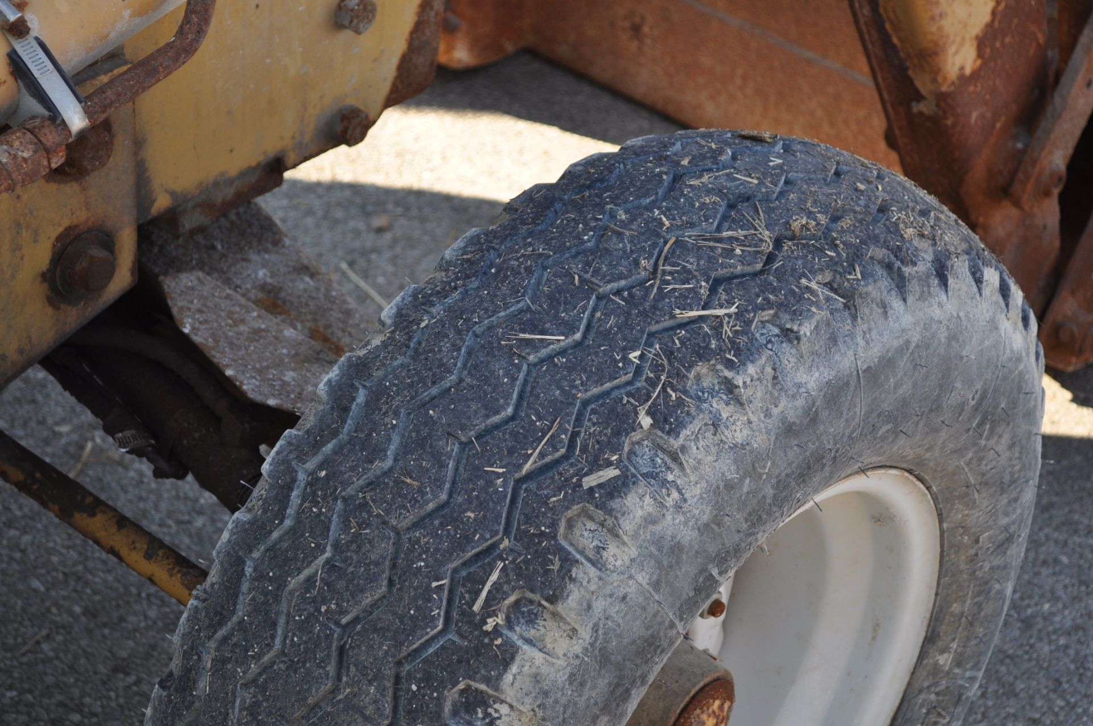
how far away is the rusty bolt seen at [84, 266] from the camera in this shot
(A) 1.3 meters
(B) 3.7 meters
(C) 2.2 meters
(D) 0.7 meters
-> (A) 1.3 meters
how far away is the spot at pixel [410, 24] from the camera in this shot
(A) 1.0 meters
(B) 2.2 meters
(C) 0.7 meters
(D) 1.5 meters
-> (D) 1.5 meters
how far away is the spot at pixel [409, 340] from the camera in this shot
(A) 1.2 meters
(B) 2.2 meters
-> (A) 1.2 meters
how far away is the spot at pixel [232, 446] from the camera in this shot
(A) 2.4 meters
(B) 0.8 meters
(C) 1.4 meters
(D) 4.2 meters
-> (C) 1.4 meters
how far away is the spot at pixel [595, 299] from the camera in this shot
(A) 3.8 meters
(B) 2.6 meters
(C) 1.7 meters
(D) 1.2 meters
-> (D) 1.2 meters
